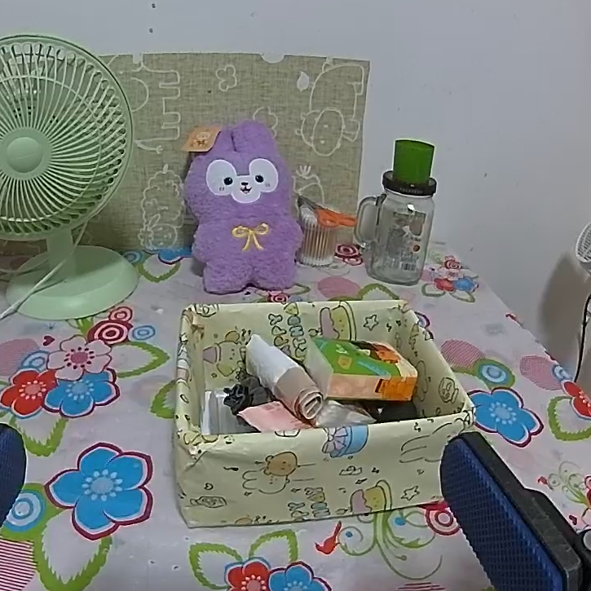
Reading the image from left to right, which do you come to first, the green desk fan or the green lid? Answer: the green desk fan
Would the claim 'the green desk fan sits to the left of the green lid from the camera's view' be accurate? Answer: yes
